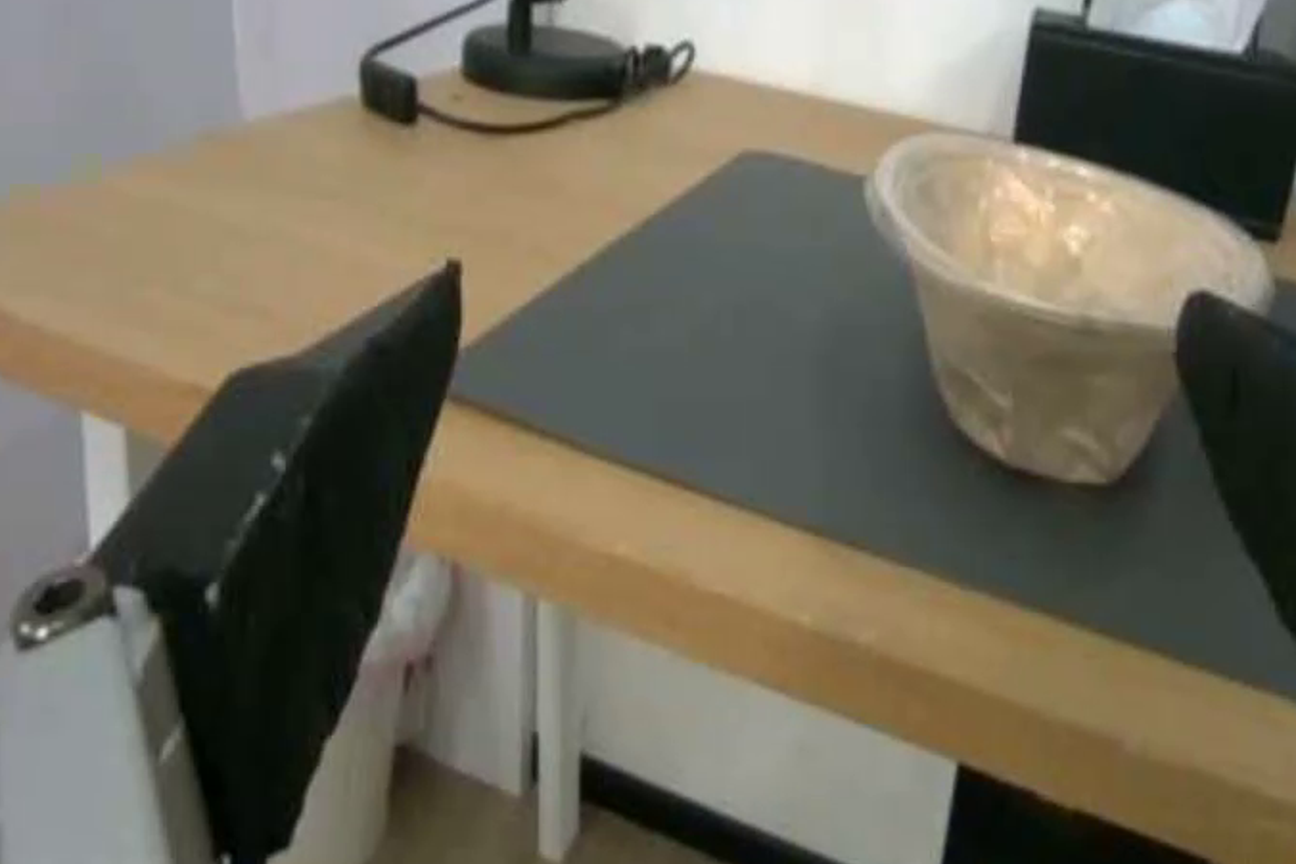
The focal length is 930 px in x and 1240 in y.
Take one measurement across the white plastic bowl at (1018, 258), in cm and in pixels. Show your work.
Physical span ≈ 13.7 cm
Edge pixels: (891, 147), (1173, 393)
Apparent span = √((1173 - 891)² + (393 - 147)²) = 374 px
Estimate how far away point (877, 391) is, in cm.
39.8
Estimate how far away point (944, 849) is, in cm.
110.3
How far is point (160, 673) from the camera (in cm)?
7.5
